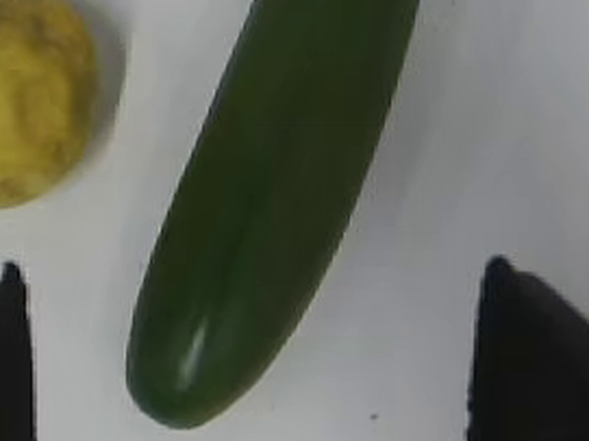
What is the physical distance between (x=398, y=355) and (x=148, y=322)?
7.4 centimetres

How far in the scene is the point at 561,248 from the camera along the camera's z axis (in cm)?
31.3

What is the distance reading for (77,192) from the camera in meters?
0.32

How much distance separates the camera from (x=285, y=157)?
28.2 centimetres

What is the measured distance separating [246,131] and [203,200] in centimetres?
2.2

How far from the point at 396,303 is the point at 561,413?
8.55 inches

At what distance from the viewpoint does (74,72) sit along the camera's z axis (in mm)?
284

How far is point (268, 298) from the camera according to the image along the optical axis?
0.917 feet

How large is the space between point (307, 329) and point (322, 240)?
0.04 metres

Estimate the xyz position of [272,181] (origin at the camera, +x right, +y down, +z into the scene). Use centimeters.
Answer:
(-0.6, -1.0, 28.0)

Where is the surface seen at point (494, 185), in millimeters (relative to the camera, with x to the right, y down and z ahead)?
(59, -10, 317)

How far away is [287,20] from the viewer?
11.49 inches

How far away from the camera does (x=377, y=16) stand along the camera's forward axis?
29.4cm

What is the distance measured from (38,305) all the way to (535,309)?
23.0 cm

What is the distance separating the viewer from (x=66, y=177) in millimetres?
322

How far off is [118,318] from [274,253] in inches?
2.42

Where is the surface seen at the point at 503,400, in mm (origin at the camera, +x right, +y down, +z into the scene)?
(21, 18, 111)

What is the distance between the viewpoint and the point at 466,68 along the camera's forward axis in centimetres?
32.5
